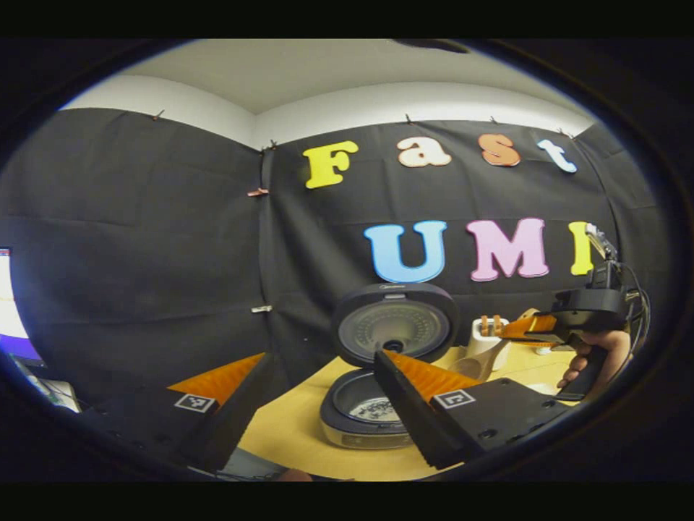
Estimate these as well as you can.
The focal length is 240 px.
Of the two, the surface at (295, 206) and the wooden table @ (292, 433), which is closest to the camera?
The wooden table @ (292, 433)
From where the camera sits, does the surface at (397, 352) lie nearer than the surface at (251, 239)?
Yes
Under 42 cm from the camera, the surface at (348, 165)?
No
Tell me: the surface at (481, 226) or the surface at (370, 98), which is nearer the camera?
The surface at (481, 226)
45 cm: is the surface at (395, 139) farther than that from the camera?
Yes
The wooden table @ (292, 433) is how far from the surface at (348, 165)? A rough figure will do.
120 cm
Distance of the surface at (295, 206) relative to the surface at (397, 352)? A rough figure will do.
92 cm
